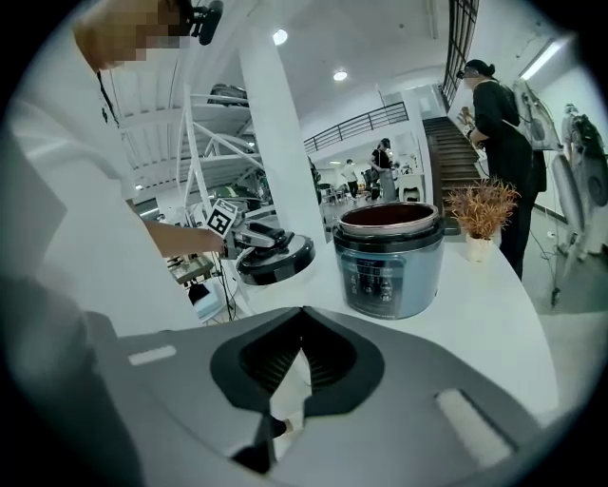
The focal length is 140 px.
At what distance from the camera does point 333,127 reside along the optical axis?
5.40 metres

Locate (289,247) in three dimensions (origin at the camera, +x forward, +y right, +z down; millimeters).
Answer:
(390, -43, 26)

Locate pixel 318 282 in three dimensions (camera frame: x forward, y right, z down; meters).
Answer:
(0.486, 0.047, 0.155)

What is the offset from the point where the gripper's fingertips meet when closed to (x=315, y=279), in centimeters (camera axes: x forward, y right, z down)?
(40.6, 4.6, 9.6)

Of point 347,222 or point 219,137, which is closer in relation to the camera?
point 347,222

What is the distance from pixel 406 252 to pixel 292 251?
0.26 m

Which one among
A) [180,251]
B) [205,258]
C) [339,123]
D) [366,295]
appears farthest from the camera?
[339,123]

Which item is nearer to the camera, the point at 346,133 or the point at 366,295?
the point at 366,295

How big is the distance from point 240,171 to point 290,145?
2.279ft

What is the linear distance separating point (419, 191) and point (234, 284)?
2.82 meters

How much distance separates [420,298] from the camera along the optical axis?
0.22 m

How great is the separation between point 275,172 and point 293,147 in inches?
8.76

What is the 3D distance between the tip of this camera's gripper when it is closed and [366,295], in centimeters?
19.5

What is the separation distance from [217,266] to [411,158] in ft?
12.73

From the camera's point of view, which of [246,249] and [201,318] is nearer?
[246,249]

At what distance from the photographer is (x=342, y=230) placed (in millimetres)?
285

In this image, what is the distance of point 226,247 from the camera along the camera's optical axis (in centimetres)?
37.7

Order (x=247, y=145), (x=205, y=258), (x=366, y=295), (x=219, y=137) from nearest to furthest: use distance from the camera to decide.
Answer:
(x=366, y=295) → (x=219, y=137) → (x=247, y=145) → (x=205, y=258)

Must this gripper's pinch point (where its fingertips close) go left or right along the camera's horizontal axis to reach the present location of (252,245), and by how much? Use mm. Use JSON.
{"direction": "left", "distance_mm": 140}

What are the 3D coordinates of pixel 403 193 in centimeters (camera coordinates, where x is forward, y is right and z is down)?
(215.0, 169.7, -77.3)

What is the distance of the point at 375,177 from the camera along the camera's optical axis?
2646 mm

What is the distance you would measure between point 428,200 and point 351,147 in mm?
4993

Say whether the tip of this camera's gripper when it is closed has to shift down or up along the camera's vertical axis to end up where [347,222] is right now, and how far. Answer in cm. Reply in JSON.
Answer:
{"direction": "up", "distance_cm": 9.3}

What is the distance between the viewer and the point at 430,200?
1.76 metres

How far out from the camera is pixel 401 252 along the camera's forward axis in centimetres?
19.5

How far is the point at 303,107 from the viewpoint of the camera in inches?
205.70

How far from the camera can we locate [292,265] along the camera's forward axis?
1.097ft
